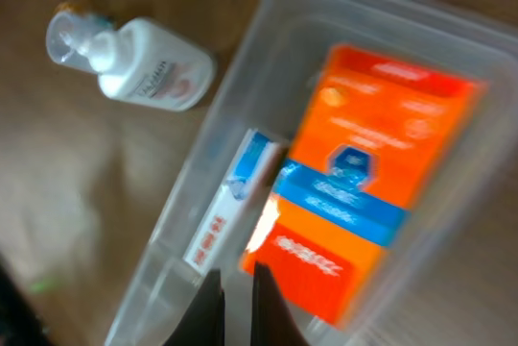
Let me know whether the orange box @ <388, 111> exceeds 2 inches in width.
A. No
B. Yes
B
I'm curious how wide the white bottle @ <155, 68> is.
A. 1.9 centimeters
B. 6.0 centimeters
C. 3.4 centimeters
B
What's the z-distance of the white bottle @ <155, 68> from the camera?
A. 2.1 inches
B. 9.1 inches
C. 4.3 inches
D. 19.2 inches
B
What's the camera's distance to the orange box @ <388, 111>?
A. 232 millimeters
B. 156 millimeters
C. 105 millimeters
B
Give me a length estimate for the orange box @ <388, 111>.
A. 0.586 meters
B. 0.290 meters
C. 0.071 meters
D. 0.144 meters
D
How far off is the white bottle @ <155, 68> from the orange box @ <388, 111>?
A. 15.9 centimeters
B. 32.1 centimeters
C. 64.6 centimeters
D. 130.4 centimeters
A
